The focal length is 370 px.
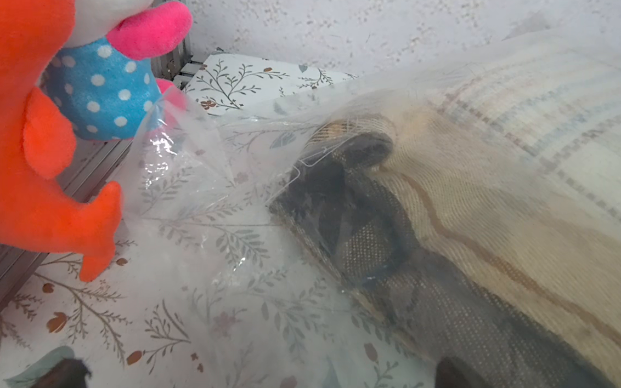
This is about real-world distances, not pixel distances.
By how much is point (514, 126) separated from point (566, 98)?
43mm

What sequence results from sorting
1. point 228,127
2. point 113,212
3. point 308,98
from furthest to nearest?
point 308,98
point 228,127
point 113,212

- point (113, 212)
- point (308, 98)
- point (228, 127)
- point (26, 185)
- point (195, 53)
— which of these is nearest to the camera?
point (26, 185)

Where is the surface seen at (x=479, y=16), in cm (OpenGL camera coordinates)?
(16.5, 16.6, -37.2)

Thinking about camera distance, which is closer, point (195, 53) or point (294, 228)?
point (294, 228)

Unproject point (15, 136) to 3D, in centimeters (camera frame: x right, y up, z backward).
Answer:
(-10.1, 1.8, -11.5)

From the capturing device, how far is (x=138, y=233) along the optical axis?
9.27 inches

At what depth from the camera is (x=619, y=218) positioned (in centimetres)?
19.2

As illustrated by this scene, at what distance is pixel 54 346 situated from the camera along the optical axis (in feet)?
0.606

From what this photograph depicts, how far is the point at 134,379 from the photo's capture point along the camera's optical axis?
180 mm

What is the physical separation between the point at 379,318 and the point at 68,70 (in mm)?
212

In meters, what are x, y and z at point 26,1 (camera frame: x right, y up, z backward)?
(-0.081, 0.051, -0.093)

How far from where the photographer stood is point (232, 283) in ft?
0.727

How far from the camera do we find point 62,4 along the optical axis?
0.103 meters

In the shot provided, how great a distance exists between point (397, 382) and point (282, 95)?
0.846 ft

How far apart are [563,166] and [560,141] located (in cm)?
2.1

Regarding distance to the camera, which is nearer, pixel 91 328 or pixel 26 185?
pixel 26 185

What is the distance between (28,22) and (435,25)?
0.375 m

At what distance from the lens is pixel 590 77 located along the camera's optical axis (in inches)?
10.27

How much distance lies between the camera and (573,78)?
26.1 centimetres

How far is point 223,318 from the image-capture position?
0.206m

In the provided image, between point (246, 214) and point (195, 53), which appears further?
point (195, 53)

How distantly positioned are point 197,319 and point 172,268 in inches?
1.40
